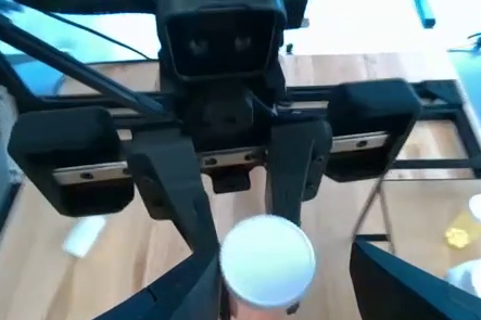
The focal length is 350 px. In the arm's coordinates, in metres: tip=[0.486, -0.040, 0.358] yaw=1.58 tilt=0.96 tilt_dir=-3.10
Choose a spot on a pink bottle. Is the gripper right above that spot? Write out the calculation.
Pink bottle: pixel (267, 253)
Spot straight below the gripper: (293, 255)
Gap right in the picture ≈ -0.007 m
Gap up in the picture ≈ -0.001 m
Picture right, in the arm's axes = (cos(yaw), sin(yaw)) = (cos(1.58), sin(1.58)) = (-0.009, 1.000)
Picture up, in the arm's axes = (-sin(yaw), cos(yaw)) = (-1.000, -0.009)
Move = gap right × picture right + gap up × picture up = -0.007 × (-0.009, 1.000) + (-0.001) × (-1.000, -0.009) = (0.001, -0.007) m
New position = tip + move = (0.486, -0.040) + (0.001, -0.007) = (0.487, -0.047) m
Distance to move = √(0.001² + (-0.007)²) = 0.007 m
Lined up (within 0.02 m)? 0.007 < 0.02, so yes
